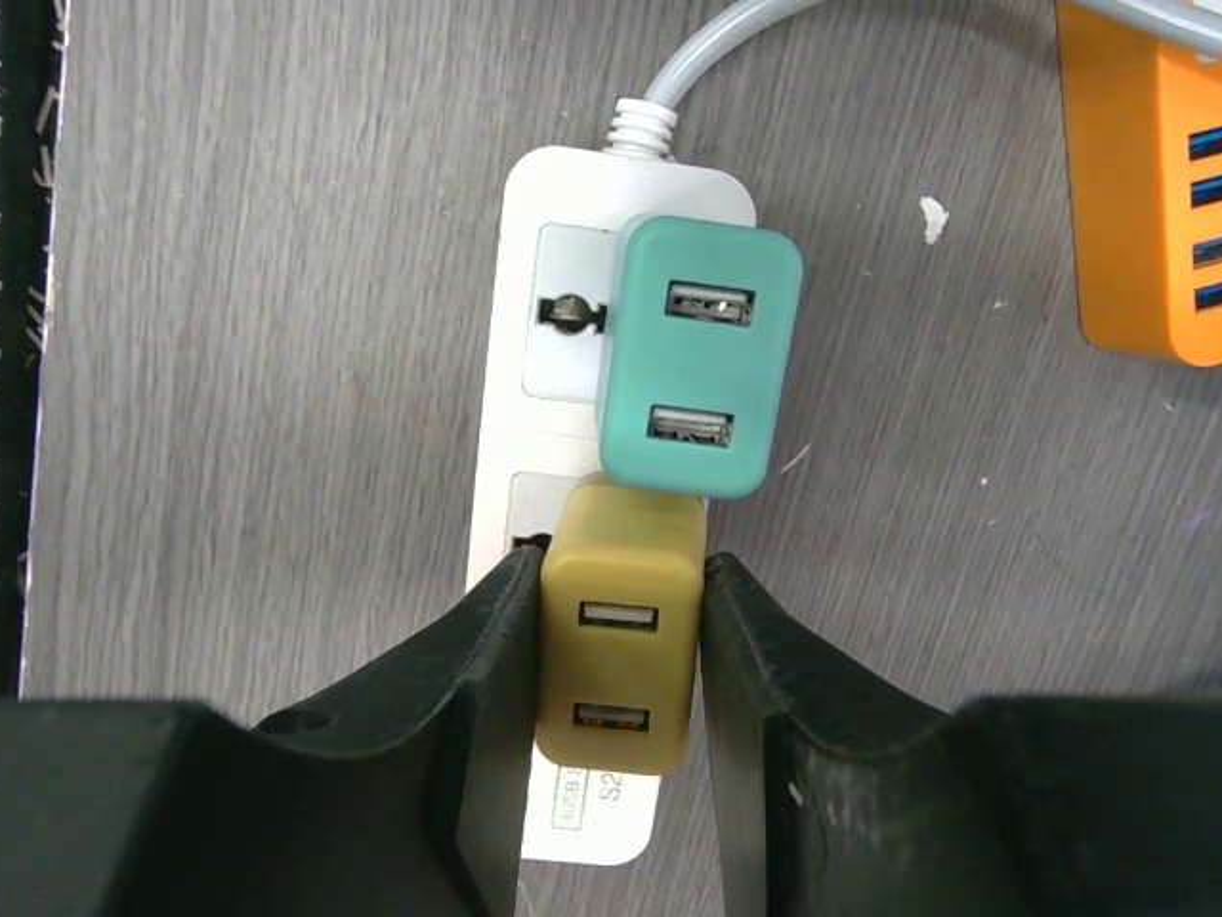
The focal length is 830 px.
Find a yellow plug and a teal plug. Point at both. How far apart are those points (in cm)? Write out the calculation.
Yellow plug: at (623, 564), depth ≈ 12.3 cm
Teal plug: at (707, 291), depth ≈ 11.6 cm
Difference across the image ≈ 4.1 cm
Depth difference = 12.3 - 11.6 = 0.7 cm
Straight-line distance = √(difference across the image² + depth difference²) = √(4.1² + 0.7²) = 4.2 cm
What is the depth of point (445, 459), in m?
0.198
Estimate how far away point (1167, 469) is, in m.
0.216
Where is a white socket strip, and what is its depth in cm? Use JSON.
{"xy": [579, 190], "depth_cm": 15.2}
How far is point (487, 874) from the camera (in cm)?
8.5
